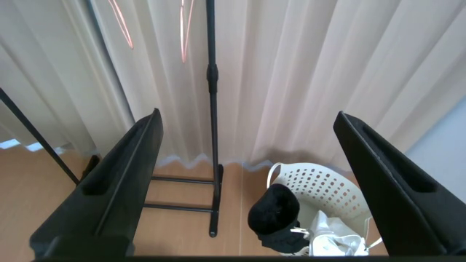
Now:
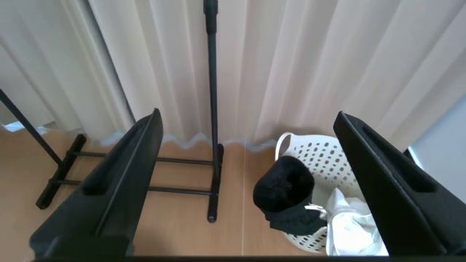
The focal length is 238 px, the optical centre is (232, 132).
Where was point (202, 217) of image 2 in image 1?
[204, 232]
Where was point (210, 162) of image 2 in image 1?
[211, 181]
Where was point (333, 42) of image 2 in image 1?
[316, 87]
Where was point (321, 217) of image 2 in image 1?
[305, 237]
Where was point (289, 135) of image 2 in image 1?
[279, 165]
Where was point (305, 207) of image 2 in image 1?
[291, 230]
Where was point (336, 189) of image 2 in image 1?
[320, 211]
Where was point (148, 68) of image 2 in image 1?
[158, 103]
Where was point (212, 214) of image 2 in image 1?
[213, 229]
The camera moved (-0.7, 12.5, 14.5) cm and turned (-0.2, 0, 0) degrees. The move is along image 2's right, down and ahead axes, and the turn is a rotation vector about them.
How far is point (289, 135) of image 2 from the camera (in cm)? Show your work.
In image 1: (279, 165)
Lens distortion: small
Corrected for the turn = (279, 165) rotated by (0.2, 0, 0) degrees = (279, 164)
Shift in y = 164 - 135 = 29 px
Pixels from centre = 164 - 132 = 32 px
Depth = (focal length * move down - pixels from centre * move ahead) / shift = (238 * 12.5 - 32 * 14.5) / 29 = (2975 - 464) / 29 = 2511 / 29 = 86.6 cm
